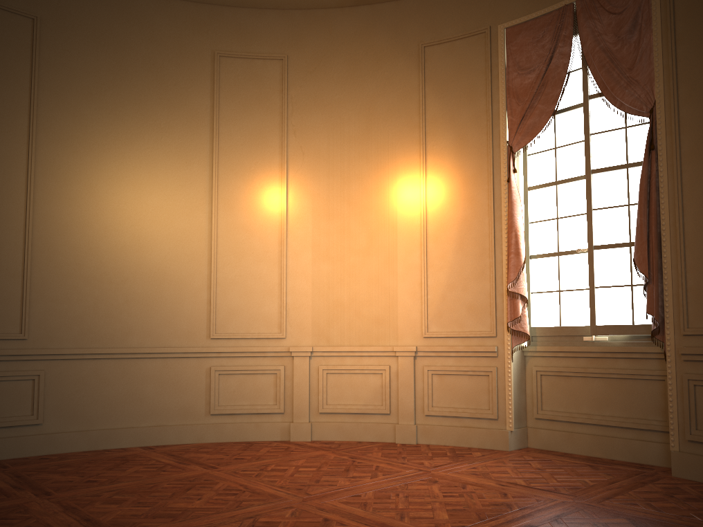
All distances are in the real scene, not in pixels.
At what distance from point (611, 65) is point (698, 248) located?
164 centimetres

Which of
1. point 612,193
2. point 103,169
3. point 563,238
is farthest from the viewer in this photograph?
point 103,169

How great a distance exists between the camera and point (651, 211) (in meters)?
4.34

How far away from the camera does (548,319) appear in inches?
206

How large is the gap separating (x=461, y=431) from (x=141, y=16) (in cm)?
489

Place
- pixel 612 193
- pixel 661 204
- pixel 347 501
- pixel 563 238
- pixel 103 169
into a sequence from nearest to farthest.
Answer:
pixel 347 501
pixel 661 204
pixel 612 193
pixel 563 238
pixel 103 169

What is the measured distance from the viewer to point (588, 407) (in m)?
4.88

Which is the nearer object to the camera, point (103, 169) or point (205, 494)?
point (205, 494)

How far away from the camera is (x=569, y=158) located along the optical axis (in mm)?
5217

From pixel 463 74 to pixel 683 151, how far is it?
220 cm

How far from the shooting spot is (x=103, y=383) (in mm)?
5517

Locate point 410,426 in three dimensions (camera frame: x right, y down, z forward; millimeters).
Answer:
(537, 1482, 5502)

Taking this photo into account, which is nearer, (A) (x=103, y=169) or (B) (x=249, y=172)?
(A) (x=103, y=169)

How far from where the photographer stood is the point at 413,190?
583cm

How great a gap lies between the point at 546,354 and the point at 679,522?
7.32ft

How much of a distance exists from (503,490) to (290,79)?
4.38m

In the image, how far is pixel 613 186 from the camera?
481 cm

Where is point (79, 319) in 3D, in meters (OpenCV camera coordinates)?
(-2.39, 0.49, 5.49)

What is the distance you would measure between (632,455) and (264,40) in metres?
5.07

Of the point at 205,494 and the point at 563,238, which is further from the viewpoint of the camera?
the point at 563,238

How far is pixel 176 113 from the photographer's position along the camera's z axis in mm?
6045

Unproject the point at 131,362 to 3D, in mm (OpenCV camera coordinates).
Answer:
(-1993, 898, 5638)

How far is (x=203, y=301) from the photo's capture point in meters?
5.89
